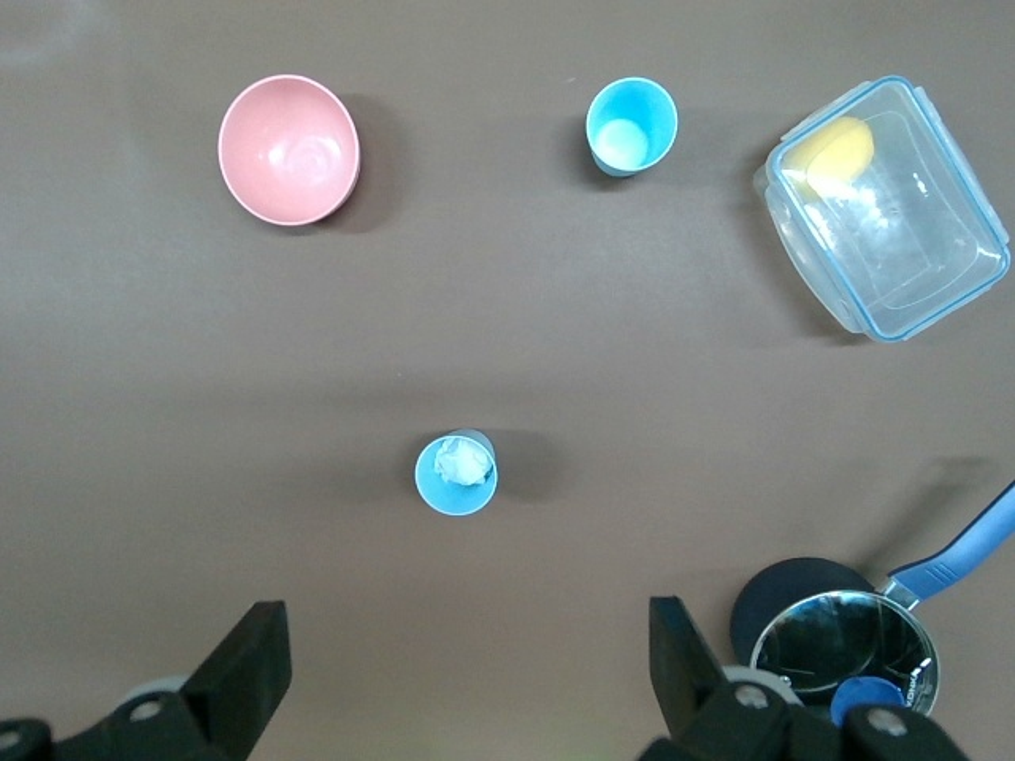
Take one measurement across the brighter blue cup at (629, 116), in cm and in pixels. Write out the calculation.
Real span ≈ 8.3 cm
Edge pixels: (618, 82), (646, 167)
Span in the image = √((646 - 618)² + (167 - 82)²) = 89 px
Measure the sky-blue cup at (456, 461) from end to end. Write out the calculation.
Real span ≈ 8.4 cm
Edge pixels: (456, 430), (456, 516)
Span in the image = 516 - 430 = 86 px
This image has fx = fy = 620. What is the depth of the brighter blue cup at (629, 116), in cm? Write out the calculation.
Distance from the camera = focal length × real span / span in the image = 620 × 8.3 / 89 = 57.8 cm
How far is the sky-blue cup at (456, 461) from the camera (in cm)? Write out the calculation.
Distance from the camera = focal length × real span / span in the image = 620 × 8.4 / 86 = 60.6 cm
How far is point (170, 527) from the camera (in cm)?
68.5
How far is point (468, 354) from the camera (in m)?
0.634
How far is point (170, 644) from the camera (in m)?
0.707
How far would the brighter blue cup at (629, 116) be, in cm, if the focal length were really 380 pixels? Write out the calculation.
Distance from the camera = focal length × real span / span in the image = 380 × 8.3 / 89 = 35.4 cm
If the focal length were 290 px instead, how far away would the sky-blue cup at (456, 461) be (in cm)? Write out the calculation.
Distance from the camera = focal length × real span / span in the image = 290 × 8.4 / 86 = 28.3 cm
